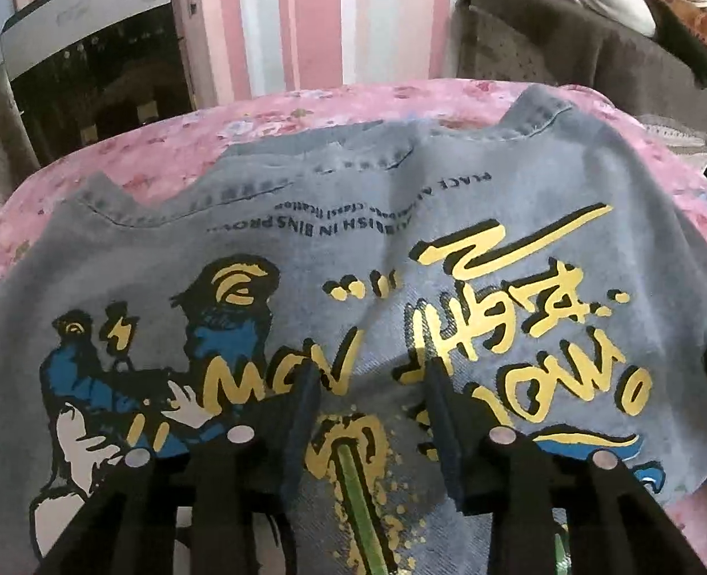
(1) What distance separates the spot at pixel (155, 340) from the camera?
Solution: I'd estimate 117 millimetres.
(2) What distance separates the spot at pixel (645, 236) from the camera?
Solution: I'd estimate 125 millimetres.
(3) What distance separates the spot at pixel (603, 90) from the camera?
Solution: I'd estimate 443 millimetres.
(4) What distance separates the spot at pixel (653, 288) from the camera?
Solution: I'd estimate 114 millimetres.
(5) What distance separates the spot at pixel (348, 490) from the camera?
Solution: I'd estimate 95 millimetres.
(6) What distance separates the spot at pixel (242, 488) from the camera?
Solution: I'd estimate 63 millimetres.
